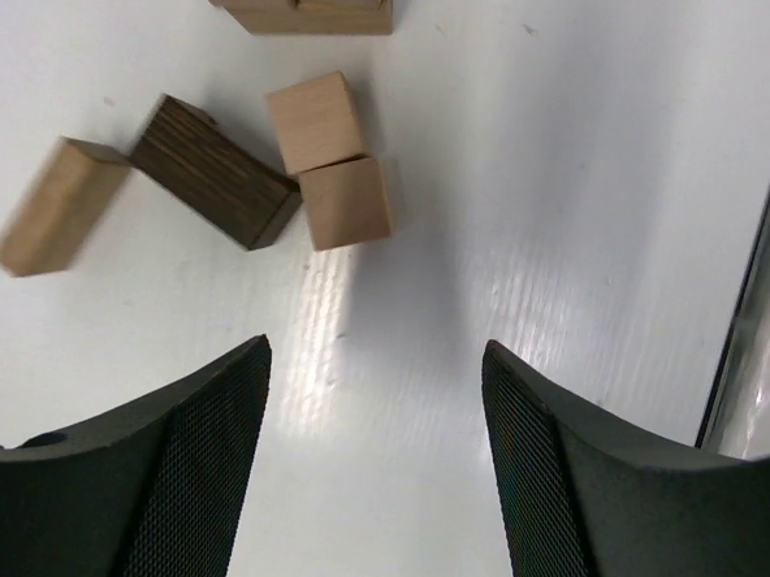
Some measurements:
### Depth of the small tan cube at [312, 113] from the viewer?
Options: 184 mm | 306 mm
184 mm

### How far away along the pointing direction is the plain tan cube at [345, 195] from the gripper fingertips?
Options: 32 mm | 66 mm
66 mm

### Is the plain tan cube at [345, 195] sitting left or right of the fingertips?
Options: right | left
left

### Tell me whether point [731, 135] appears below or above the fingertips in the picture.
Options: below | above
above

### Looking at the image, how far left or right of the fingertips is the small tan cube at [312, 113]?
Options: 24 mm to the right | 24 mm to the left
24 mm to the left

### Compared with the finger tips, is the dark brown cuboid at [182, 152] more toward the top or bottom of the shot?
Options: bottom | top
top

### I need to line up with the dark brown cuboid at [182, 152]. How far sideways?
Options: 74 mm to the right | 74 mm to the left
74 mm to the left

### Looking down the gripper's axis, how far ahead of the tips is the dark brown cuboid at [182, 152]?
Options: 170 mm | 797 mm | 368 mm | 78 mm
78 mm

